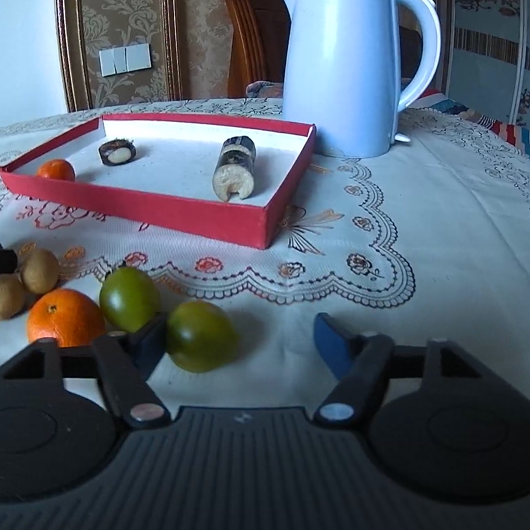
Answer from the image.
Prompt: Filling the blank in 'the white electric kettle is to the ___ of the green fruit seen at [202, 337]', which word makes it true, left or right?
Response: Right.

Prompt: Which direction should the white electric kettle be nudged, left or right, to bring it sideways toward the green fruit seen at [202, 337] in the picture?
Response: Left.

